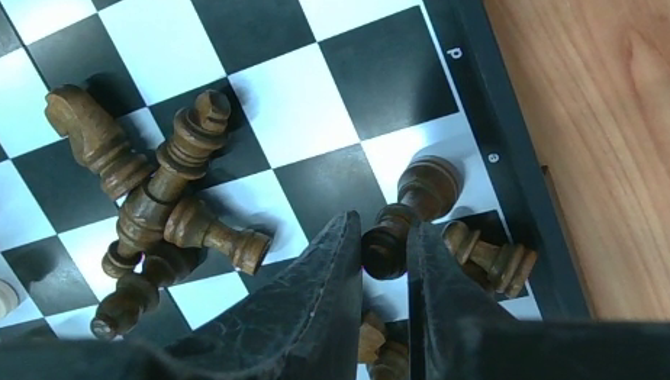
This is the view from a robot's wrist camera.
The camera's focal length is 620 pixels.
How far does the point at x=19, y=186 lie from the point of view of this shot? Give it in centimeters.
The point at x=19, y=186 sits 23.9 centimeters from the camera.
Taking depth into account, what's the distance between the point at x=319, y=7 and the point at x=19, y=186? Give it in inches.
The point at x=19, y=186 lies at a distance from the point at x=319, y=7 of about 5.4 inches.
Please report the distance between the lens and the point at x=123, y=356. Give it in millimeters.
The camera is separated from the point at x=123, y=356 by 37 millimeters.
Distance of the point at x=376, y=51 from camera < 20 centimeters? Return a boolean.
true
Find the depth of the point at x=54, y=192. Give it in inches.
The camera sees the point at x=54, y=192 at a depth of 9.2 inches.
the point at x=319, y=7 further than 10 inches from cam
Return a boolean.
false
